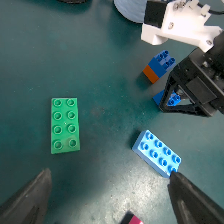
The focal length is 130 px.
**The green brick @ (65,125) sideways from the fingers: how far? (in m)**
Left by 0.055 m.

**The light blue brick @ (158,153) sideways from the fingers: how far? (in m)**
Right by 0.066 m.

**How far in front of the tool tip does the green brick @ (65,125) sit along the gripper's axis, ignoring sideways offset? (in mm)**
Approx. 65 mm.

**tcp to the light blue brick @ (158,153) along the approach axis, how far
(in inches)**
Approx. 2.6 in.

